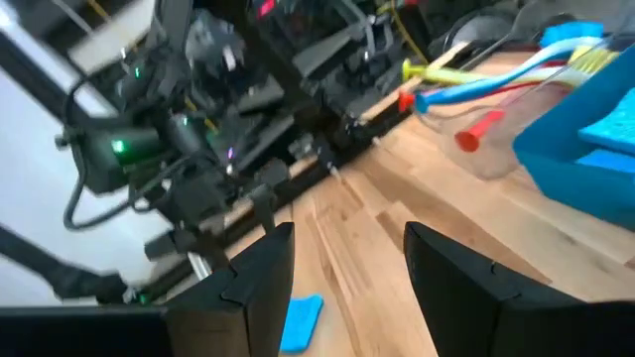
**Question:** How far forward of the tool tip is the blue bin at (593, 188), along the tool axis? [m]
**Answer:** approximately 0.146m

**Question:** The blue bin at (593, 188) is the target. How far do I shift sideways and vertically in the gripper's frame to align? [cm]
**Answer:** 21.0cm to the right; 4.4cm down

